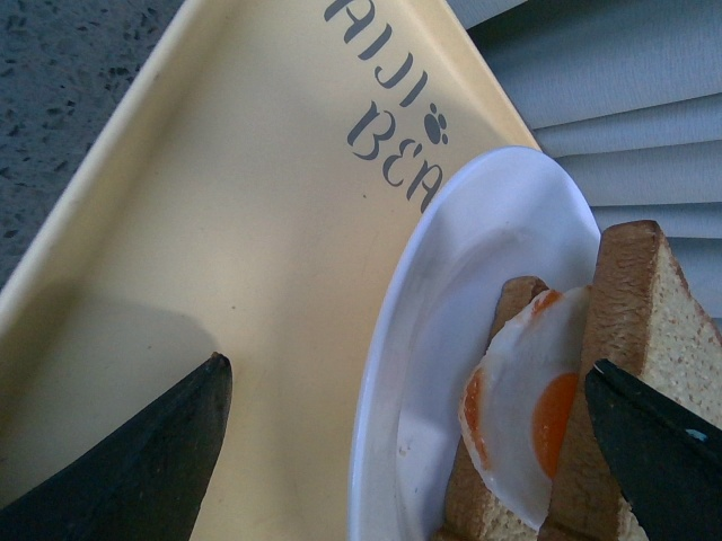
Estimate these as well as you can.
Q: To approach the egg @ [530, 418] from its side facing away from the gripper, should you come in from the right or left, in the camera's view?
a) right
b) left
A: a
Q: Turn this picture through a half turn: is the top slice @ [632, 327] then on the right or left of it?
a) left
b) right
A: a
